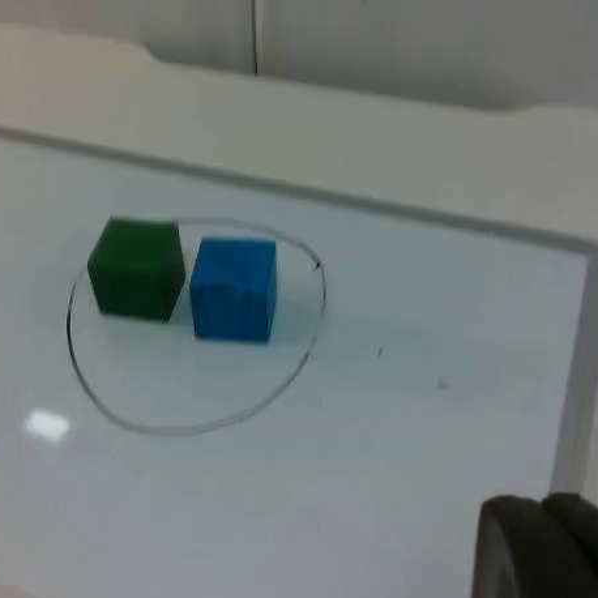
Q: gripper aperture needed for the green cube at (x=136, y=264)? Use centimeters. Return JSON.
A: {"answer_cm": 6.6}
Q: How far does the blue cube at (x=235, y=270) lie from the point of view of this shot? Use centimeters. Return JSON.
A: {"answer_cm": 48.6}
Q: Q: distance between the green cube at (x=136, y=264) and the blue cube at (x=235, y=270)? Use centimeters. Return JSON.
A: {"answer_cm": 6.4}
